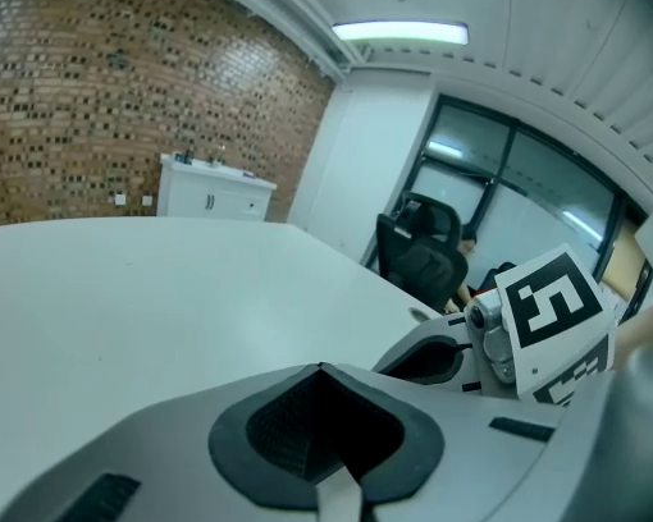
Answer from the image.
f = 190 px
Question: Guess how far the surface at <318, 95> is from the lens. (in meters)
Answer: Approximately 2.061m.

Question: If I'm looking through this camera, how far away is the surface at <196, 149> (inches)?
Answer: Looks like 55.6in.

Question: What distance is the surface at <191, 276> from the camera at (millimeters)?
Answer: 219mm.

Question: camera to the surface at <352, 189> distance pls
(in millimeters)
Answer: Close to 2192mm.

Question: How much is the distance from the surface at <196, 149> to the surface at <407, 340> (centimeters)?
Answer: 206.8cm

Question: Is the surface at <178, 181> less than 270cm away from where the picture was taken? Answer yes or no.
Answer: Yes.

